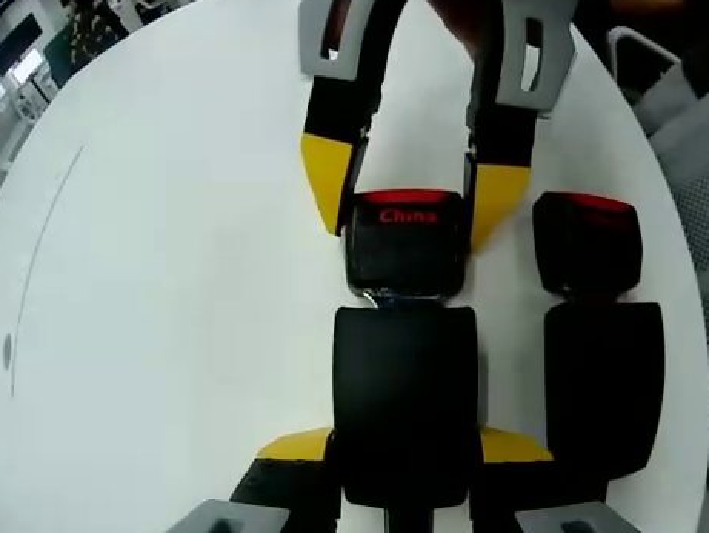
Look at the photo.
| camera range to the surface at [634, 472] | 0.08 m |
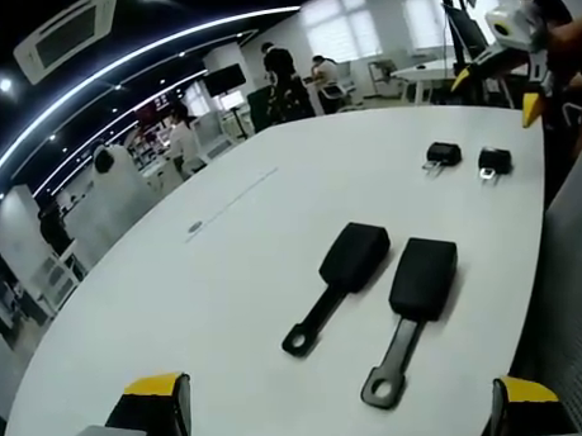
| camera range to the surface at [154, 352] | 0.31 m |
